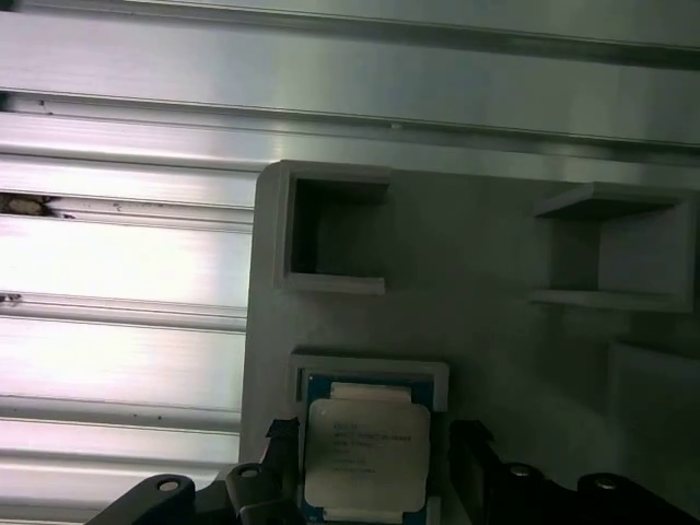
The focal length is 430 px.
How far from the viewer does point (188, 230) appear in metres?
0.17

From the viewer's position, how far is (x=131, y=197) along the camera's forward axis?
171 millimetres

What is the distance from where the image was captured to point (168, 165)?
6.77 inches

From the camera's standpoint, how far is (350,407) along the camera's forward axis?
150 millimetres

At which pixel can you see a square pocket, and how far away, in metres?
[370, 368], 0.153 metres

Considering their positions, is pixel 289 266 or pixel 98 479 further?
pixel 98 479

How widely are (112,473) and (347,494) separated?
0.10 meters

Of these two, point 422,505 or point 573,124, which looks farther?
point 573,124

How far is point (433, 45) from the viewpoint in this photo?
174mm

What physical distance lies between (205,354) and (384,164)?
4.07 inches

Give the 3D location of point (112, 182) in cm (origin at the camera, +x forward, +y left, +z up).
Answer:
(17.1, 9.5, 3.4)

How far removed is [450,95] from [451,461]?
0.14 metres

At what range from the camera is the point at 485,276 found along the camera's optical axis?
0.17 m

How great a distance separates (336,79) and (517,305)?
114 mm

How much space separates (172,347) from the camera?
17.0 centimetres

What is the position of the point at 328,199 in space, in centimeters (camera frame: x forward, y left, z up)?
(16.0, 0.8, 2.5)

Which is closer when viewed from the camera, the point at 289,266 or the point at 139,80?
the point at 289,266

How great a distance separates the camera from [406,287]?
0.17 meters
